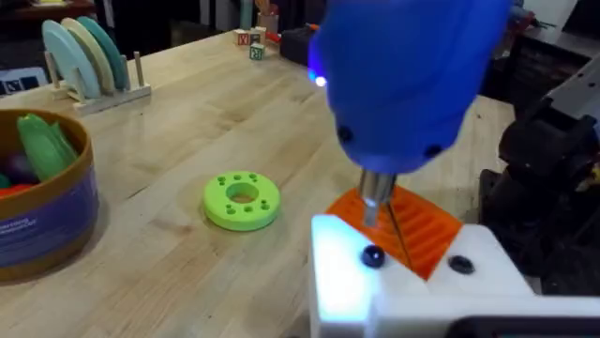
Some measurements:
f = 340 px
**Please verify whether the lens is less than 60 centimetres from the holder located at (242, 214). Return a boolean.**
true

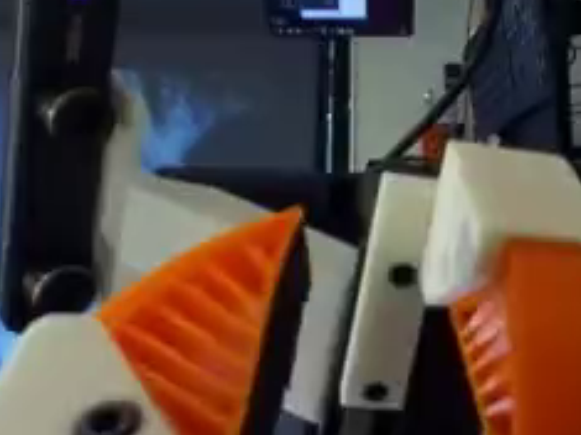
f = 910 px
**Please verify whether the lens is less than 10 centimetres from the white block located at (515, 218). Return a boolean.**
false

